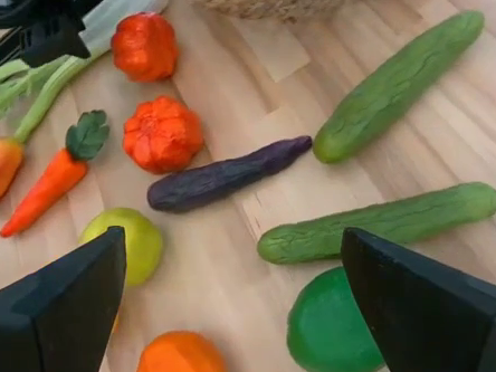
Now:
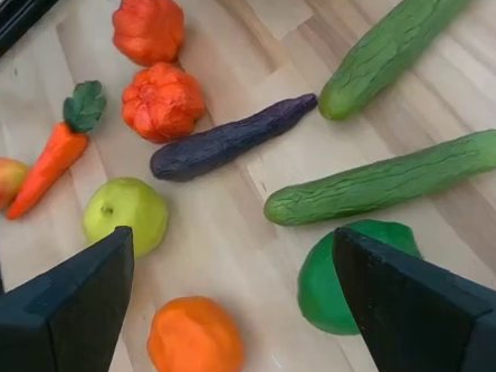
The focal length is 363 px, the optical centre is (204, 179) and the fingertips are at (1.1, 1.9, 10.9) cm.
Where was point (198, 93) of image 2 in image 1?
[198, 129]
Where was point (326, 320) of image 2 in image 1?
[315, 362]
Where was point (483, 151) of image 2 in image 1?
[468, 203]
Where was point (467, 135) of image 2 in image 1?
[453, 186]
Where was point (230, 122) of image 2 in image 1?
[228, 159]
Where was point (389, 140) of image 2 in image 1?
[381, 185]
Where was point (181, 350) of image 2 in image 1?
out of view
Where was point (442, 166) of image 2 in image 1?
[429, 215]
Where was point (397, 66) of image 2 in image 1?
[388, 116]
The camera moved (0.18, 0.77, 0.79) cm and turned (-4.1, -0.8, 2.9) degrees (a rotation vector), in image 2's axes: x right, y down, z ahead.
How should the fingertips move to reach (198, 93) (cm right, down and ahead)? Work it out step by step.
Same point in image 1: (198, 129)
Lens distortion: small
Corrected for the turn = (198, 129) rotated by (4.1, 0.8, -2.9) degrees = (200, 102)
Parallax in y = 102 - 93 = 9 px, too small to triangulate
Depth ≈ 35.2 cm
Right of the camera = (x - centre x) · depth / focal length = (198 - 204) · 35.2 / 363 = -0.6 cm
Down from the camera = (y - centre y) · depth / focal length = (93 - 179) · 35.2 / 363 = -8.3 cm
Offset = (right, down, depth) - fingertips = (-0.6, -8.3, 35.2) - (1.1, 1.9, 10.9) = (-1.7, -10.2, 24.3) cm
Would the fingertips close on that exact spot? no
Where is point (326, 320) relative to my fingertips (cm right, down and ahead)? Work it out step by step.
Same point in image 1: (315, 362)
Lens distortion: small
Corrected for the turn = (315, 362) rotated by (4.1, 0.8, -2.9) degrees = (325, 326)
Parallax in y = 326 - 320 = 6 px, too small to triangulate
Depth ≈ 23.4 cm
Right of the camera = (x - centre x) · depth / focal length = (326 - 204) · 23.4 / 363 = 7.9 cm
Down from the camera = (y - centre y) · depth / focal length = (320 - 179) · 23.4 / 363 = 9.1 cm
Offset = (right, down, depth) - fingertips = (7.9, 9.1, 23.4) - (1.1, 1.9, 10.9) = (6.8, 7.2, 12.5) cm
Would the fingertips close on that exact spot? no
